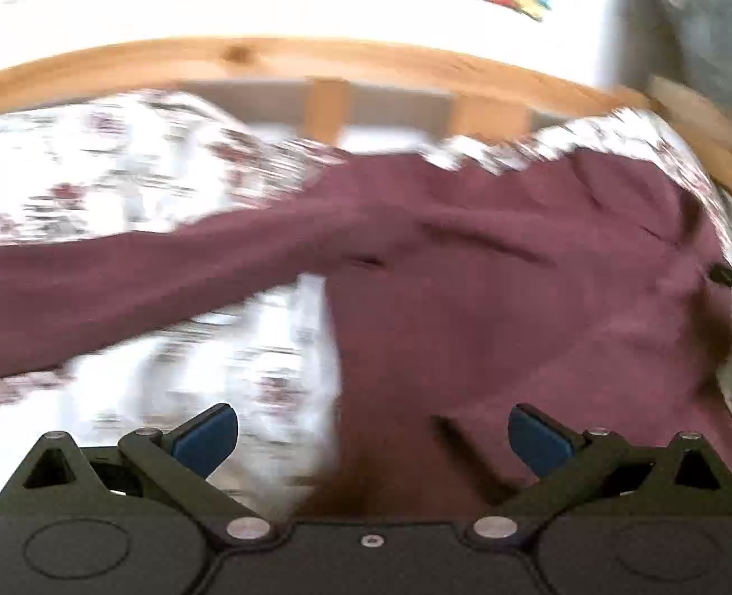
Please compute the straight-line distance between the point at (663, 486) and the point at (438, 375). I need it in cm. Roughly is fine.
22 centimetres
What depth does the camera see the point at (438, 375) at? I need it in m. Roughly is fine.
0.28 metres
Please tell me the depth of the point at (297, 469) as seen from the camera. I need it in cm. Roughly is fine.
23 centimetres
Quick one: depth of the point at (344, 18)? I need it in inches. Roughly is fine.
18 inches
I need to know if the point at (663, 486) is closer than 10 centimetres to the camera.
yes
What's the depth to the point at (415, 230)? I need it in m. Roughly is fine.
0.35 metres
